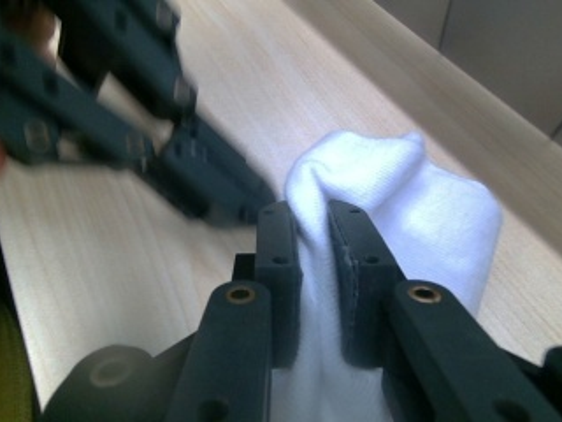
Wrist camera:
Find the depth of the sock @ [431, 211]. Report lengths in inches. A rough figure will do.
Approx. 4 in.
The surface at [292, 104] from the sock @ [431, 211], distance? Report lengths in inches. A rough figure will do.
Approx. 4 in.
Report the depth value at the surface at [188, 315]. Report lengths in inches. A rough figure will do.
Approx. 5 in.
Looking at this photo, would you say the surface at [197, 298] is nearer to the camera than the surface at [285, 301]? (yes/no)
No.
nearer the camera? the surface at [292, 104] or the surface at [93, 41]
The surface at [93, 41].
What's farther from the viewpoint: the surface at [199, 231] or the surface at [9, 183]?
The surface at [9, 183].
